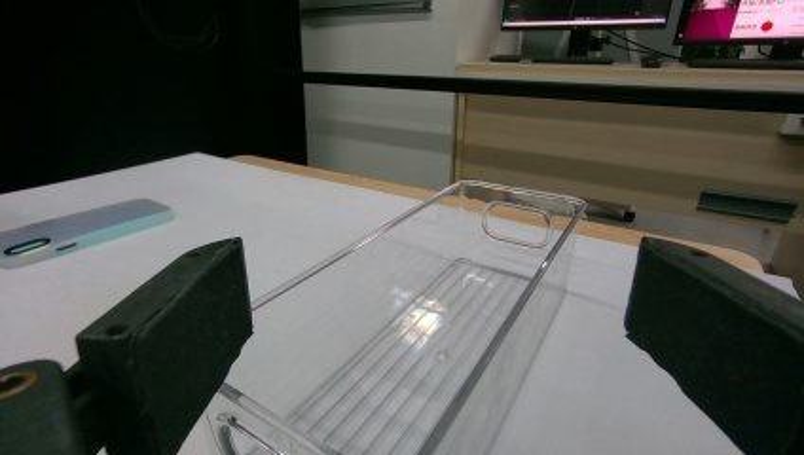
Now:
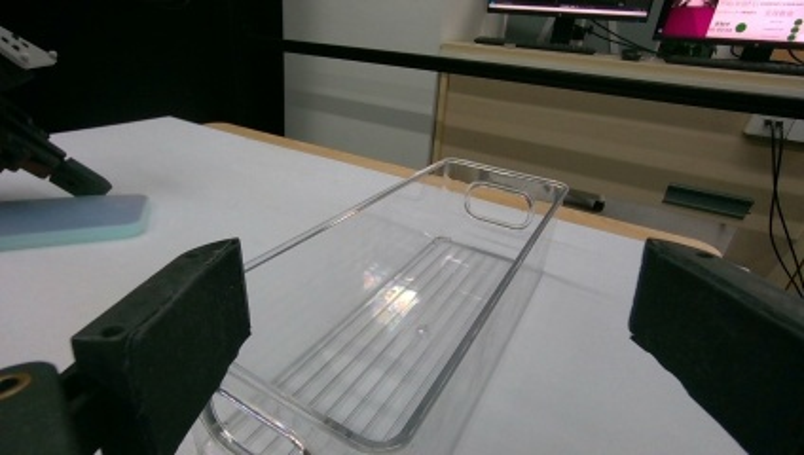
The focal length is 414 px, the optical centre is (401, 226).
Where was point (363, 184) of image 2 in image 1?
[382, 209]
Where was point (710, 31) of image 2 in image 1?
[734, 32]
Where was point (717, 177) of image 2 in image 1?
[754, 180]
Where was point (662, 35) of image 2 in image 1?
[683, 39]
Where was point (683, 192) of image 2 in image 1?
[718, 198]
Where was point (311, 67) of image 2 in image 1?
[331, 96]
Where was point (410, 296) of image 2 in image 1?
[431, 319]
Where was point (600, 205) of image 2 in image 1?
[630, 216]
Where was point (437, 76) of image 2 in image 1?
[454, 97]
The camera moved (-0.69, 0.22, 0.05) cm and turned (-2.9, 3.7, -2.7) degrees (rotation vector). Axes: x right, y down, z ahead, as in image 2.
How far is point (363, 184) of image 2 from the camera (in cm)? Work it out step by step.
In image 1: (382, 209)
Lens distortion: small
With the camera's turn undone = (382, 209) rotated by (2.9, -3.7, 2.7) degrees = (356, 186)
Parallax in x = 356 - 363 = -7 px, too small to triangulate
Depth by eye ~ 47.0 cm
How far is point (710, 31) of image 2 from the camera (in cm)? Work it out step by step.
In image 1: (734, 32)
Lens distortion: small
With the camera's turn undone = (734, 32) rotated by (2.9, -3.7, 2.7) degrees = (708, 31)
Parallax in x = 708 - 710 = -2 px, too small to triangulate
Depth by eye ~ 134.9 cm
